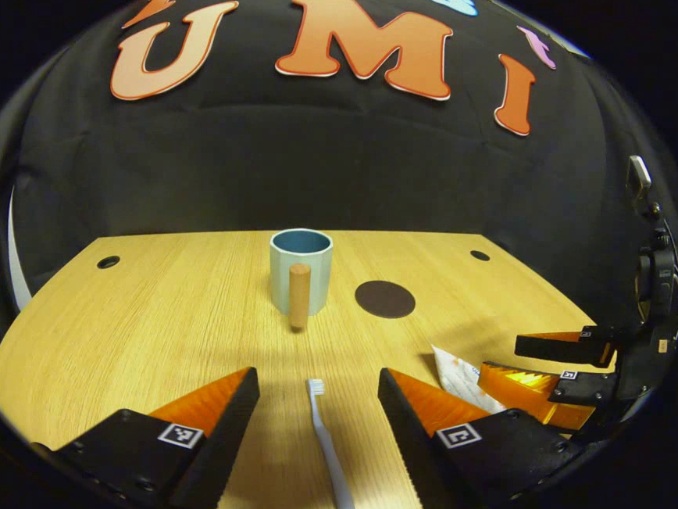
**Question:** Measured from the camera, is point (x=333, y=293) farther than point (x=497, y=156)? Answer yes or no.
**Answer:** no

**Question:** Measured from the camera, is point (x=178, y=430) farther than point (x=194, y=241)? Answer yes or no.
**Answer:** no

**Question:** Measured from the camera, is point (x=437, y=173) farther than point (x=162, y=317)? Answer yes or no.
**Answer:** yes

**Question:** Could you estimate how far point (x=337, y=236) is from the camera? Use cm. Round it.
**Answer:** 57 centimeters.

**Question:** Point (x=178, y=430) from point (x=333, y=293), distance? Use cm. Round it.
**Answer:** Close to 34 centimeters.

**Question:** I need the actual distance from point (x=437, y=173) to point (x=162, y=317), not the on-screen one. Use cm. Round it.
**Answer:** Around 63 centimeters, point to point.

